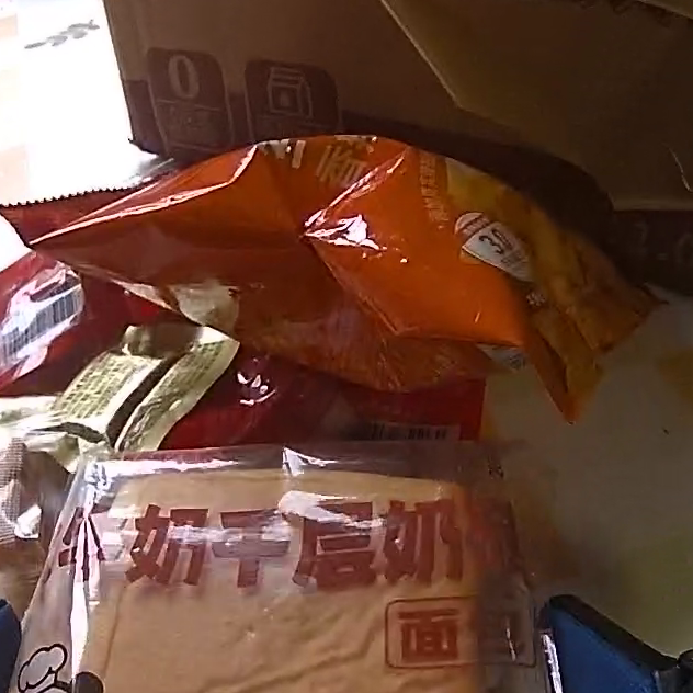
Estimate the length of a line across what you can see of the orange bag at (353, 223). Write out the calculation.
Actual size ≈ 5.7 cm
Edges: (308, 365), (381, 139)
Size in pixels = sqrt((381 - 308)^2 + (365 - 139)^2) = 237 px
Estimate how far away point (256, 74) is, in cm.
27.2
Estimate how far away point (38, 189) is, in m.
0.323
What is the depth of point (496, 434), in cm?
21.6
